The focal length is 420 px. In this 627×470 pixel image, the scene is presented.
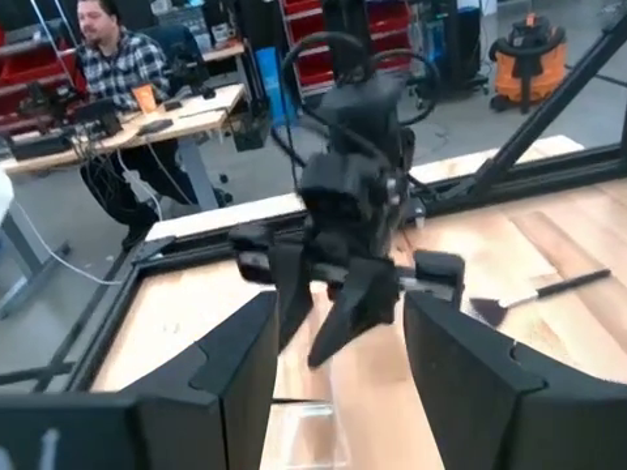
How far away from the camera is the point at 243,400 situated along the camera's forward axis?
0.07 m

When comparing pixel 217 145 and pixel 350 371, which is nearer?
pixel 350 371

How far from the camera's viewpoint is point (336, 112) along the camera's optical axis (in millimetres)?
312

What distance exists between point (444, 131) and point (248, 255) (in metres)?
3.05

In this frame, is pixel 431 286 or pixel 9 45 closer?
pixel 431 286

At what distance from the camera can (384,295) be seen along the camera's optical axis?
0.30 m

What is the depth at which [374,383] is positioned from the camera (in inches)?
15.19

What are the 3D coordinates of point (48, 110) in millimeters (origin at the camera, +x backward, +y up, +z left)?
(-2151, 646, 1370)

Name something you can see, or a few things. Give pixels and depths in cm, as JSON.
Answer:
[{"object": "person", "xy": [119, 59], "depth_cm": 208.6}]

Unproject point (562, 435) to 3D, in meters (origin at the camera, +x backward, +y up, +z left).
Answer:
(-0.051, -0.024, -0.030)

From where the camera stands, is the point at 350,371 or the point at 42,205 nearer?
the point at 350,371

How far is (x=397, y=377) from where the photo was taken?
386 mm

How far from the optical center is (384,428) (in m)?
0.35

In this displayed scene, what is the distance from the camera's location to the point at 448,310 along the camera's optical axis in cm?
9.4

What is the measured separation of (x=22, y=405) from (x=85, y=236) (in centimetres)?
322.2

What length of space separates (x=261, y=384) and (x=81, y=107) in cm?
210.7

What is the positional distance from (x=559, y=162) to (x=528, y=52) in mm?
2856

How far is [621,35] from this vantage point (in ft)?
1.63
